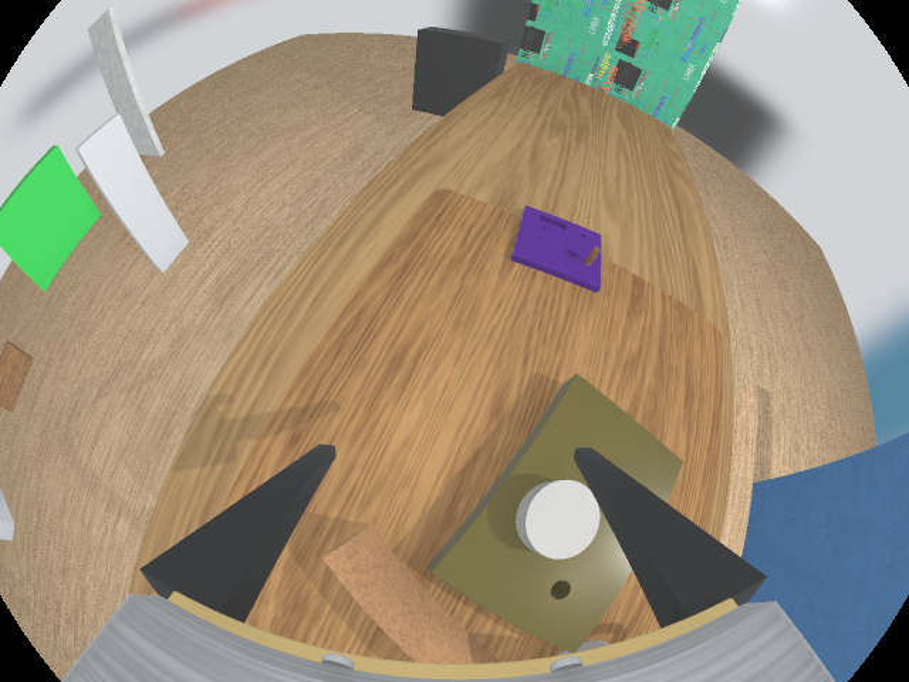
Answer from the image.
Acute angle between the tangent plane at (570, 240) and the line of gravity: 90°
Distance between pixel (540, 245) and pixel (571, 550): 27.7 cm
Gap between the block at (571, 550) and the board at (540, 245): 11.1 cm
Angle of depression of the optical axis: 63°
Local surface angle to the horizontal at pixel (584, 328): 0°
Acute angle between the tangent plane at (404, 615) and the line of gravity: 18°
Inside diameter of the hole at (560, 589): 1.5 cm
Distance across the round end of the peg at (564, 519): 5.2 cm
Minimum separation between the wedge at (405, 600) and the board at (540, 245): 26.5 cm
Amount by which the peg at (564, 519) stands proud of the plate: 1.9 cm
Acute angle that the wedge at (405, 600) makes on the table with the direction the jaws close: 51°
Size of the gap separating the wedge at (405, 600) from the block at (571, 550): 1.4 cm
